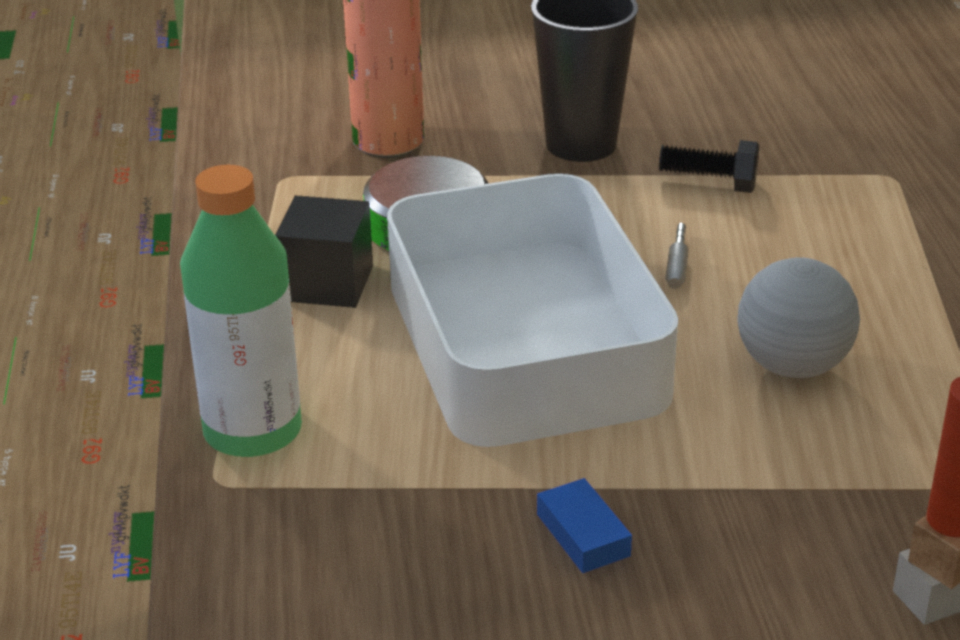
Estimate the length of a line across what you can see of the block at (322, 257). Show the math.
Real span ≈ 6.8 cm
Edge pixels: (319, 304), (328, 198)
Span in pixels = √((328 - 319)² + (304 - 198)²) = 106 px
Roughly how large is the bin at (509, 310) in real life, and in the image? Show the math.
Real span ≈ 15.4 cm
Edge pixels: (408, 329), (656, 283)
Span in pixels = √((656 - 408)² + (329 - 283)²) = 252 px
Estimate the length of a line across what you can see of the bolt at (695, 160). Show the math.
Real span ≈ 6.9 cm
Edge pixels: (659, 157), (757, 167)
Span in pixels = √((757 - 659)² + (167 - 157)²) = 99 px
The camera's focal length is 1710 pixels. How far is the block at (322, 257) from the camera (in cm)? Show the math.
Depth = focal length × real span / span in pixels = 1710 × 6.8 / 106 = 109.7 cm
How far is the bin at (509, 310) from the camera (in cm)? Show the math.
Depth = focal length × real span / span in pixels = 1710 × 15.4 / 252 = 104.5 cm
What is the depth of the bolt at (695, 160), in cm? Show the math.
Depth = focal length × real span / span in pixels = 1710 × 6.9 / 99 = 119.2 cm
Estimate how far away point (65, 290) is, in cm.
237.4
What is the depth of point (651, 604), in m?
0.868
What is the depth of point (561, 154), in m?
1.237
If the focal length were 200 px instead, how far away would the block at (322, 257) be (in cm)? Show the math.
Depth = focal length × real span / span in pixels = 200 × 6.8 / 106 = 12.8 cm
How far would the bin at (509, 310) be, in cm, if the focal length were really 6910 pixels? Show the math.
Depth = focal length × real span / span in pixels = 6910 × 15.4 / 252 = 422.3 cm
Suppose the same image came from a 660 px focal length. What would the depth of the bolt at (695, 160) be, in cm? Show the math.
Depth = focal length × real span / span in pixels = 660 × 6.9 / 99 = 46.0 cm
